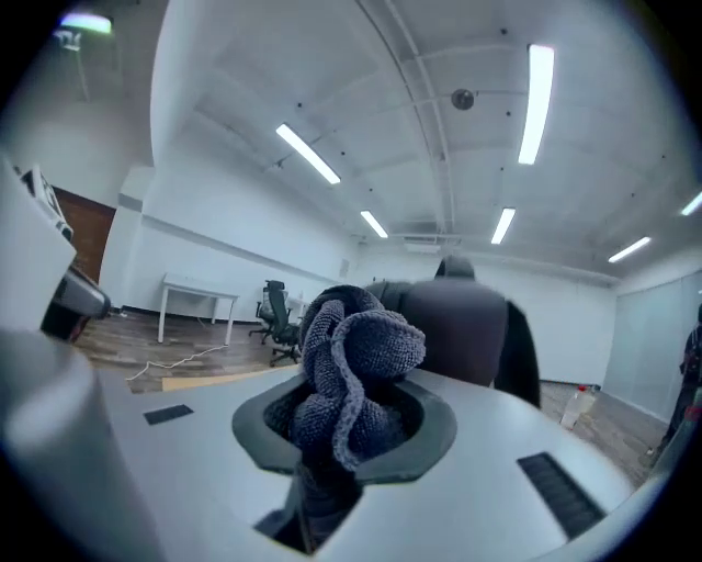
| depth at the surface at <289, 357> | 2.3 meters. |
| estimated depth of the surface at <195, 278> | 2.3 meters. |
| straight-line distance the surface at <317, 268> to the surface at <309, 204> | 1.6 meters. |
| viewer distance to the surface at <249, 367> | 1.8 meters. |
